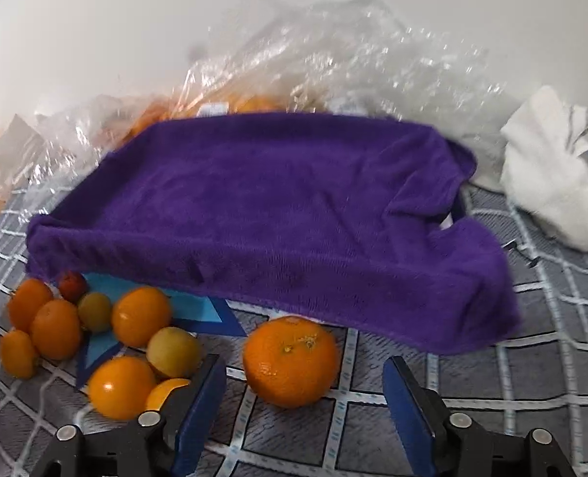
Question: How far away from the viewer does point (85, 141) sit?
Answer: 0.334m.

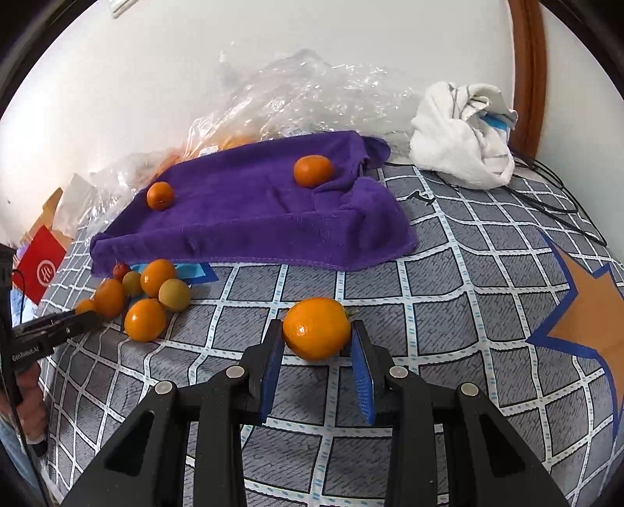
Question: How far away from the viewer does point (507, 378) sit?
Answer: 0.087m.

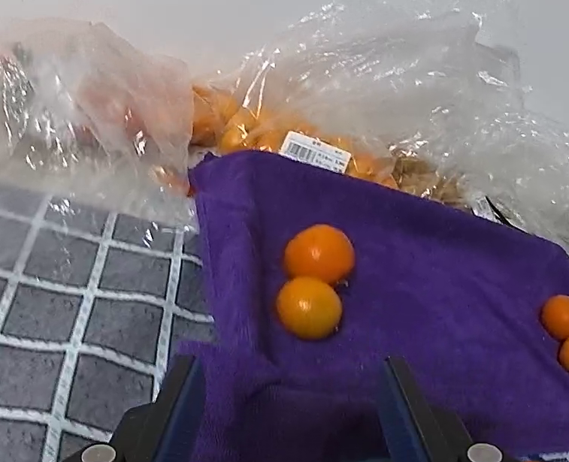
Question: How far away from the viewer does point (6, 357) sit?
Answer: 0.177m.

